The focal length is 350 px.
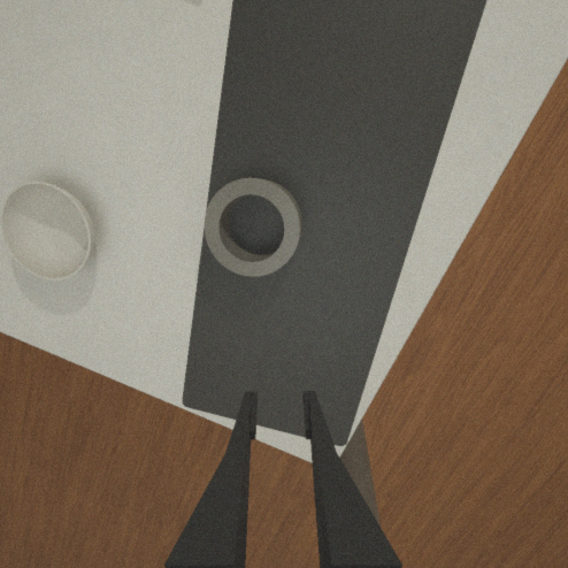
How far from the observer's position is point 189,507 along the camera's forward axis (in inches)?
57.80

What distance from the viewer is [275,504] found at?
1413 mm

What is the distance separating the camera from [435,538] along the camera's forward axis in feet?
4.500

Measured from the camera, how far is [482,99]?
392mm

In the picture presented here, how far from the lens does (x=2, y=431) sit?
1.471 meters

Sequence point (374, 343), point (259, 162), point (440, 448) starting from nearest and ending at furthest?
point (259, 162)
point (374, 343)
point (440, 448)

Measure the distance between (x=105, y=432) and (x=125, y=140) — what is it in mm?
1370

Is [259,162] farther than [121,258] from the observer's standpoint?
No

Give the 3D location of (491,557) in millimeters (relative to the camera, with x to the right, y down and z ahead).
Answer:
(805, 1065, 1366)

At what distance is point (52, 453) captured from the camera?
1.473 m

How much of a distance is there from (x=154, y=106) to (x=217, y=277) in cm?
22.0

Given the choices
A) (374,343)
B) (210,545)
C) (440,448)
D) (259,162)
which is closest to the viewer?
(210,545)

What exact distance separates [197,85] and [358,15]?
18.8cm

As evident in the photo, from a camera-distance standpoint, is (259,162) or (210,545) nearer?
(210,545)

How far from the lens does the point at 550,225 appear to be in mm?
1044

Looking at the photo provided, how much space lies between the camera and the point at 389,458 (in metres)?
1.299

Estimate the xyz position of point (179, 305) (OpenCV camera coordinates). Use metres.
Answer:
(-0.147, 0.031, 0.490)

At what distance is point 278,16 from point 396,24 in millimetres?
124

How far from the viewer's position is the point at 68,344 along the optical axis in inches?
20.71

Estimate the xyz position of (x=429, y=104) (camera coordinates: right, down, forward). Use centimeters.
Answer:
(15.7, -19.5, 39.7)

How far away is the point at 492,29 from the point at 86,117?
463 mm

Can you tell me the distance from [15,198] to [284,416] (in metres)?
0.464

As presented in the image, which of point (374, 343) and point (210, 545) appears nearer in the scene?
point (210, 545)
